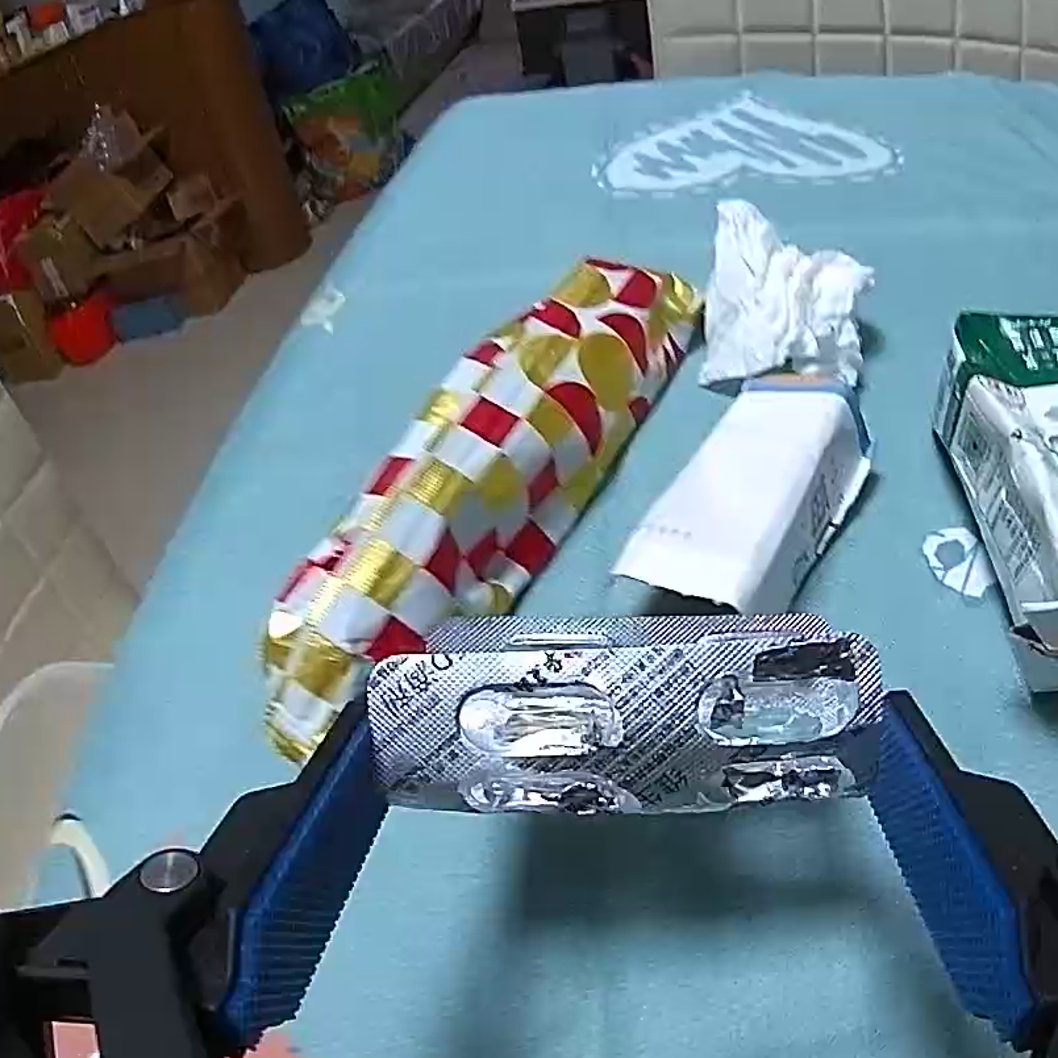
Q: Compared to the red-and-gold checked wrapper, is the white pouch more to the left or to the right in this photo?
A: right
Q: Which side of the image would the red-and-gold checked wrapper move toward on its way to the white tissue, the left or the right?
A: right
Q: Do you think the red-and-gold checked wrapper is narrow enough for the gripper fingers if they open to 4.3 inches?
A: yep
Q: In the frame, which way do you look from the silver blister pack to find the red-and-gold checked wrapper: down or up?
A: up
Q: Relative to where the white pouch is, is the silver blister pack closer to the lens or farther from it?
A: closer
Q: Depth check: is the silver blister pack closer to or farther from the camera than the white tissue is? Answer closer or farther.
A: closer
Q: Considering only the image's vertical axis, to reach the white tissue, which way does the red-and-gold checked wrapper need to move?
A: up
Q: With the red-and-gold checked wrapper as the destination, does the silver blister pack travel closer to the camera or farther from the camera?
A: farther
